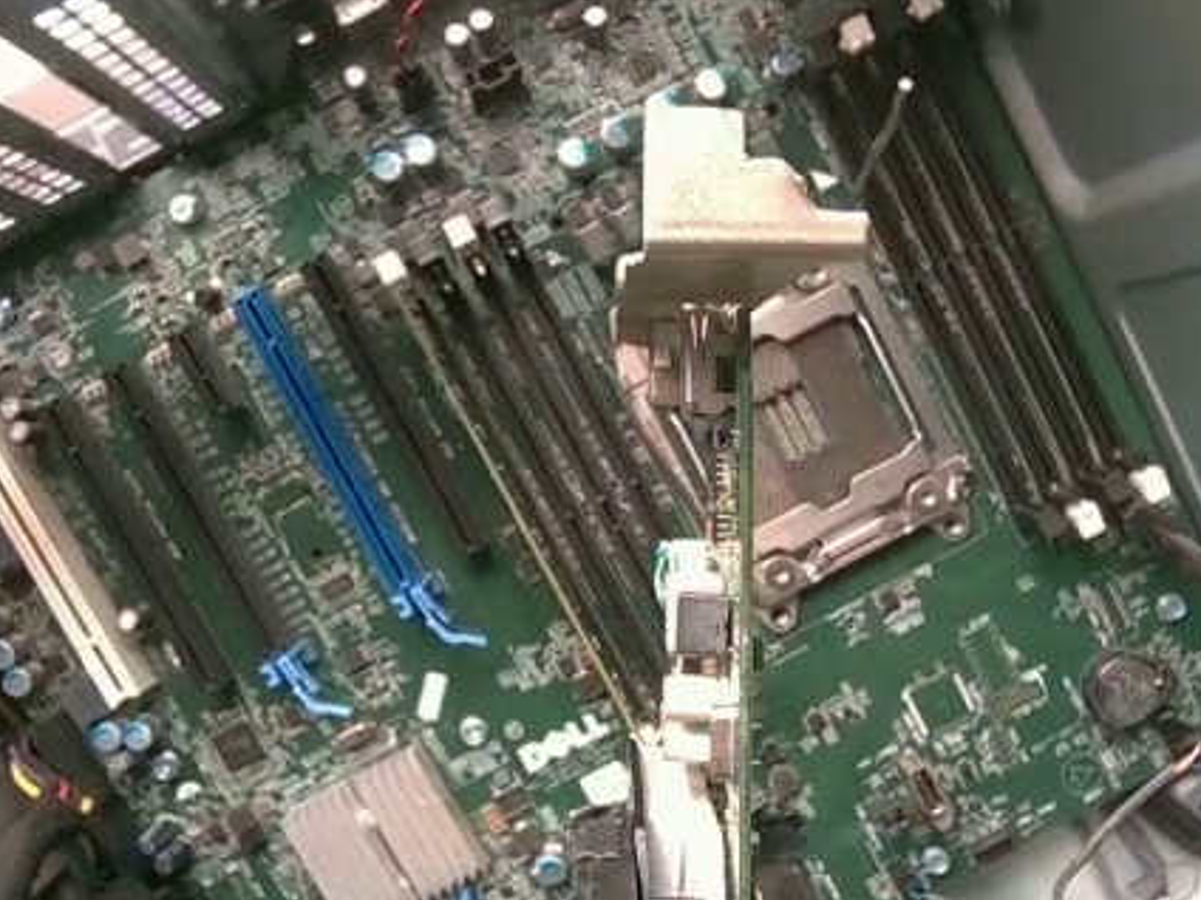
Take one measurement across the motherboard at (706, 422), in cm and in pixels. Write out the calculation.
Actual size ~ 30.6 cm
Edges: (108, 777), (1050, 218)
Size in the image = sqrt((1050 - 108)**2 + (777 - 218)**2) = 1095 px
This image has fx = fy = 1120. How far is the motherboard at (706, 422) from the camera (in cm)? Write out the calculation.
Depth = focal length * actual size / size in the image = 1120 * 30.6 / 1095 = 31.3 cm
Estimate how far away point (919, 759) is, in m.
0.324
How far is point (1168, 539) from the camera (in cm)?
29.4
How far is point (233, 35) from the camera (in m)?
0.277
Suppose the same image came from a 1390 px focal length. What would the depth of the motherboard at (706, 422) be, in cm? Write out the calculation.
Depth = focal length * actual size / size in the image = 1390 * 30.6 / 1095 = 38.8 cm
